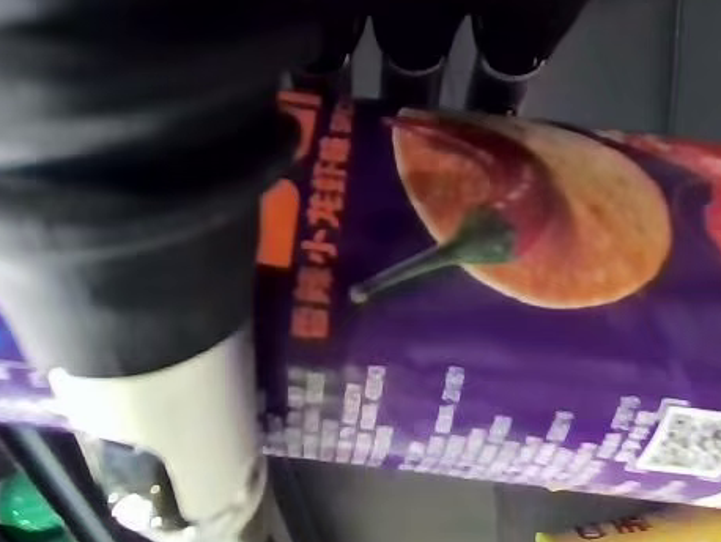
**depth of the spot at pixel 559,210
Round it. Tell me briefly.**
About 0.09 metres from the camera.

**The spot at pixel 610,320 and the spot at pixel 233,274: distance? Round it. Tell me briefly.**
About 0.06 metres apart.

**Does the gap between the lens and the spot at pixel 569,360 exceed 0.11 metres?**
no

**Range to the spot at pixel 281,347? Round it. Tell me briefly.**
Depth: 0.08 metres.

**Range to the spot at pixel 233,274? Round it. Tell me briefly.**
Looks like 0.06 metres.

